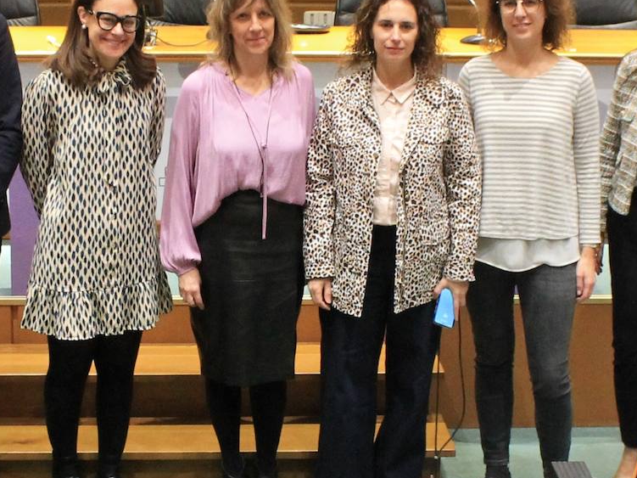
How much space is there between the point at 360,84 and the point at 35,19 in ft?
9.79

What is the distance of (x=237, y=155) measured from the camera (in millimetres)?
3061

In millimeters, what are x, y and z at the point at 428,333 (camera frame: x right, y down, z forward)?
(288, 246, 3267)

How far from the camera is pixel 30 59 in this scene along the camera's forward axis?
435 cm

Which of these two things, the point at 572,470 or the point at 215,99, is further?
the point at 215,99

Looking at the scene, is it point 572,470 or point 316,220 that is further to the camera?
point 316,220

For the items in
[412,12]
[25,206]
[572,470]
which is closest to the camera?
[572,470]

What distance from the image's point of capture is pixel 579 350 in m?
4.01

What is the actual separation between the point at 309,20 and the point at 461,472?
2245mm

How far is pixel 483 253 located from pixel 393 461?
24.7 inches

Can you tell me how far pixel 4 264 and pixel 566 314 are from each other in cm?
210

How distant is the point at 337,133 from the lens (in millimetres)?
3100

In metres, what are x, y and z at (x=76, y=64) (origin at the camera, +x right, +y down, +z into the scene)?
(-0.59, -0.43, 3.04)

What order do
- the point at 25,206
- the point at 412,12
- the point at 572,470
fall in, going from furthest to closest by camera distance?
the point at 25,206
the point at 412,12
the point at 572,470

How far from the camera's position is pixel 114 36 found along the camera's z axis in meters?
3.03

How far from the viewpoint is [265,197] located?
3107mm

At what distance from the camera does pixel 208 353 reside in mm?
3205

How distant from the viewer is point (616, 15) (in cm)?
586

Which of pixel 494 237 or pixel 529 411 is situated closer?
pixel 494 237

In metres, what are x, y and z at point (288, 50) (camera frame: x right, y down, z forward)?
(-0.07, -0.47, 3.13)

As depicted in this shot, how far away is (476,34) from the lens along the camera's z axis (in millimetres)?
5214

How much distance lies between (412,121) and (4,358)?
1.57 meters

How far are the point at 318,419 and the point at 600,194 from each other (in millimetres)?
1139
